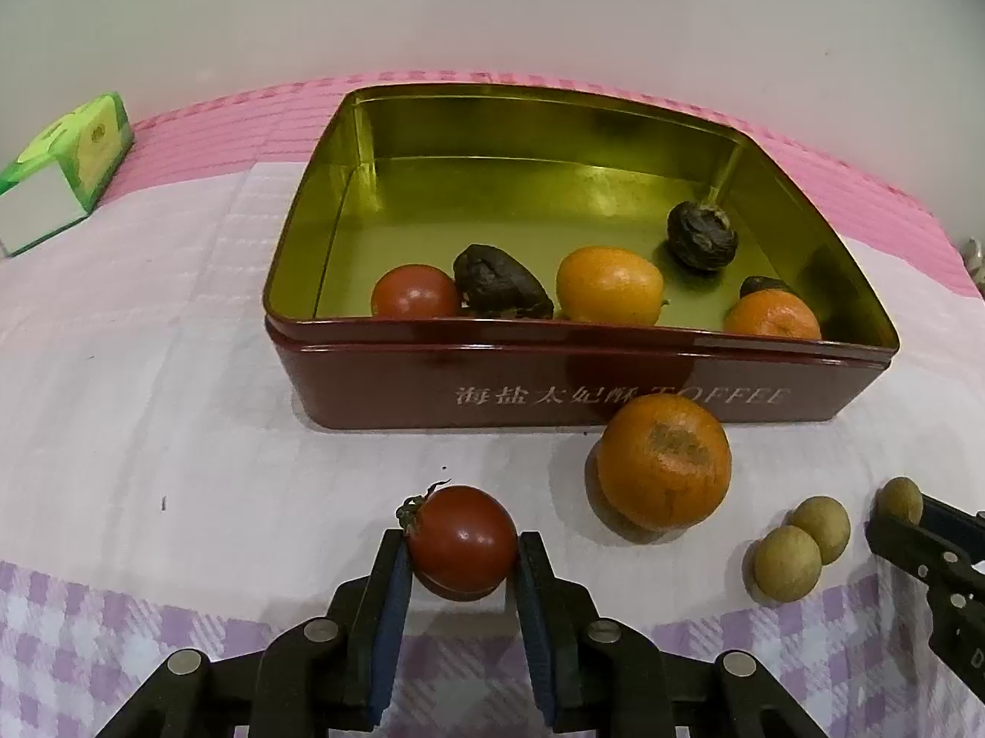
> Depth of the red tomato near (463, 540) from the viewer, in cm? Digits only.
10.5
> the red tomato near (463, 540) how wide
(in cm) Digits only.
2.7
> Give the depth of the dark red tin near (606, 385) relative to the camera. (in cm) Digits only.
12.8
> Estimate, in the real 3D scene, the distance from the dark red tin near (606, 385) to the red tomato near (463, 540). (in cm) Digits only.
6.1
